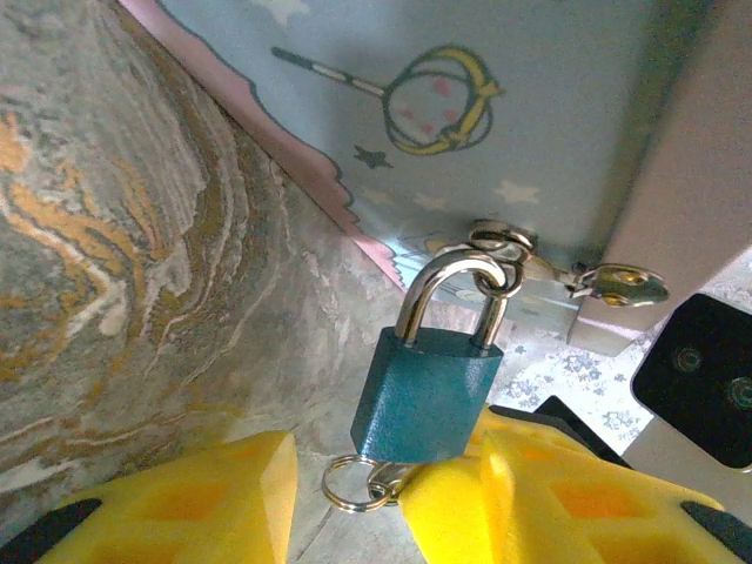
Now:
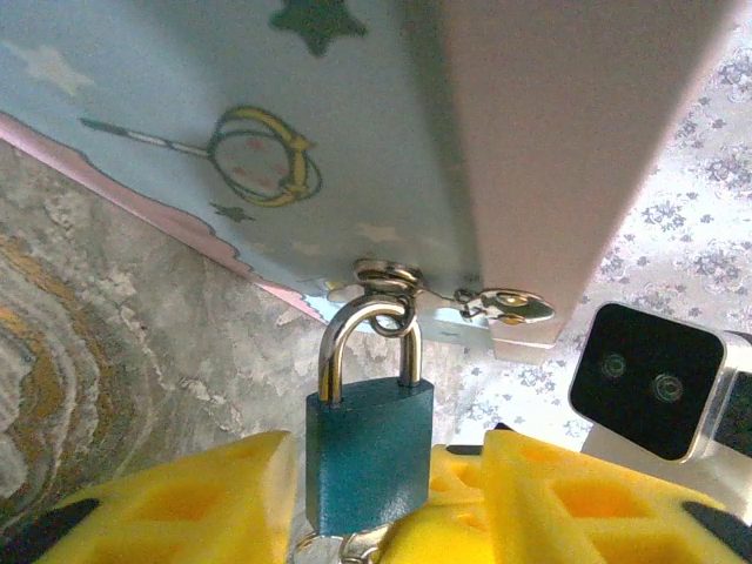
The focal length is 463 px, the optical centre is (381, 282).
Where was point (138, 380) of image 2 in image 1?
[271, 232]
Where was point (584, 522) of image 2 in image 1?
on the gripper
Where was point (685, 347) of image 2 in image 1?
moved
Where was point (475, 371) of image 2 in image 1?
[519, 350]
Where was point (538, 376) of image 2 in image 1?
[584, 363]
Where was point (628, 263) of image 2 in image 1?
hidden
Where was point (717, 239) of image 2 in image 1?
out of view
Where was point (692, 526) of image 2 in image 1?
on the gripper
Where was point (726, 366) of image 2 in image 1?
out of view
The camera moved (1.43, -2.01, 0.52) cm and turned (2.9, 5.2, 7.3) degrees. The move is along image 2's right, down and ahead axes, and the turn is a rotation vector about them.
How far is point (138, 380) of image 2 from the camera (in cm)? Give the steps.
In image 1: (271, 232)
Lens distortion: small
Corrected for the turn = (271, 232) rotated by (-2.9, -5.2, -7.3) degrees = (222, 272)
Shift in y = 272 - 380 = -108 px
Pixels from centre = 272 - 282 = -10 px
Depth = (focal length * move down - pixels from centre * move ahead) / shift = (463 * (-2.01) - (-10) * 0.52) / (-108) = (-930.63 - (-5.2)) / (-108) = -925.43 / (-108) = 8.6 cm
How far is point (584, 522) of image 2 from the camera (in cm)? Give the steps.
In image 1: it moves with the camera, so can't triangulate
Depth by eye ≈ 5.8 cm
